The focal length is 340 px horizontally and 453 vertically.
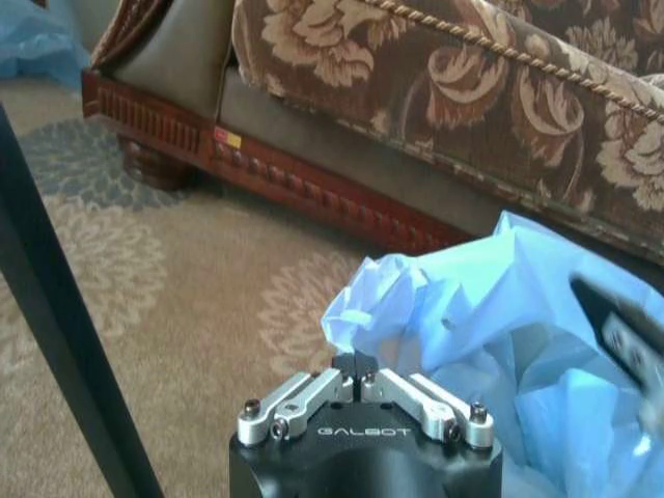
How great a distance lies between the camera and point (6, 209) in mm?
135

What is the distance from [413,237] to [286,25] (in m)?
0.405

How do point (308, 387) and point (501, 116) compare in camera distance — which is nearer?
point (308, 387)

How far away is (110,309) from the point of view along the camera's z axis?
1.671ft

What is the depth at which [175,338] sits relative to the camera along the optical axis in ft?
1.691

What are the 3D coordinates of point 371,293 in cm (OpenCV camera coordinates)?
(2.2, 1.9, 21.3)

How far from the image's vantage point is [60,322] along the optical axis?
0.504 feet

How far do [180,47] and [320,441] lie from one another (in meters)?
0.681

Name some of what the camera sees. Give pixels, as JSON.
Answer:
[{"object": "garbage bag", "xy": [498, 333]}]

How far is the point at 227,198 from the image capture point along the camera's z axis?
824 mm

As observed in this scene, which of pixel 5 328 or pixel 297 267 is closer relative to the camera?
pixel 5 328

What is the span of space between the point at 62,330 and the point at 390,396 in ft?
0.502

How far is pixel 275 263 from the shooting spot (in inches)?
28.17

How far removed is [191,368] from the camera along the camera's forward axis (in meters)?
0.492

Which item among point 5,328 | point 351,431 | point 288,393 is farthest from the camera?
point 5,328

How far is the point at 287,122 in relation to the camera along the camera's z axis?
680 millimetres

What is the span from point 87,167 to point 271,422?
2.663ft

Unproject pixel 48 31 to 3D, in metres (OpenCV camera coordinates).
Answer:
(-0.754, -0.432, 0.874)
